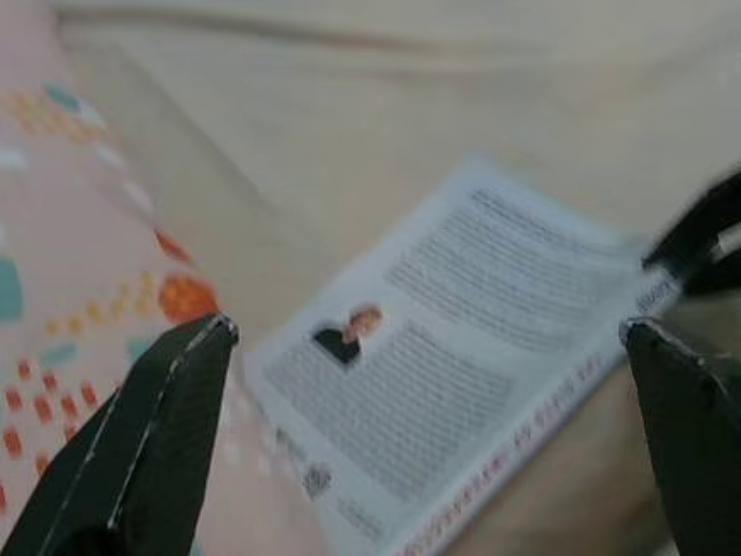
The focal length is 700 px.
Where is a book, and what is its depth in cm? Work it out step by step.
Location: (469, 352)
Edge pixels: (345, 271), (530, 456)
Apparent size = sqrt((530 - 345)**2 + (456 - 271)**2) = 262 px
Real size ~ 12.7 cm
Depth = focal length * real size / apparent size = 700 * 12.7 / 262 = 33.9 cm
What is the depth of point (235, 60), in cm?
51.2
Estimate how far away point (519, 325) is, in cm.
32.2
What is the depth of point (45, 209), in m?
0.277
